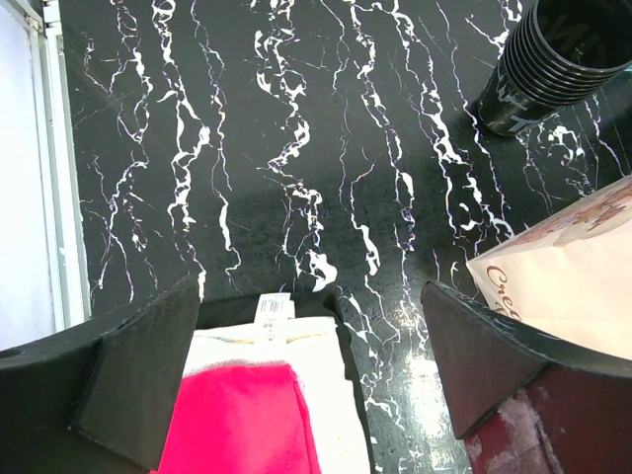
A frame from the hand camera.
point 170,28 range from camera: 43.9 centimeters.
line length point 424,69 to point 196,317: 40.3 centimeters.
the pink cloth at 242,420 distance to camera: 31.0 centimeters.
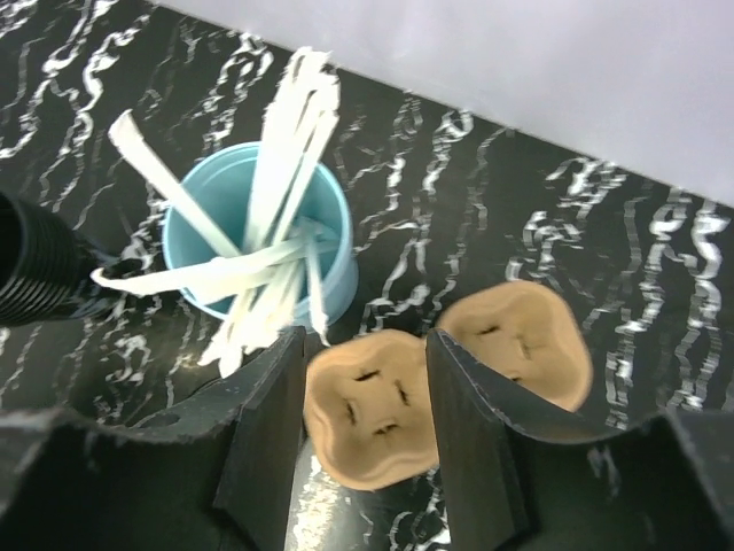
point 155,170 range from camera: 23.3 centimeters.
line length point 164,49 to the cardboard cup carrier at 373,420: 40.7 centimeters.
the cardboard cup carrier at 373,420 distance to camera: 36.3 centimeters.
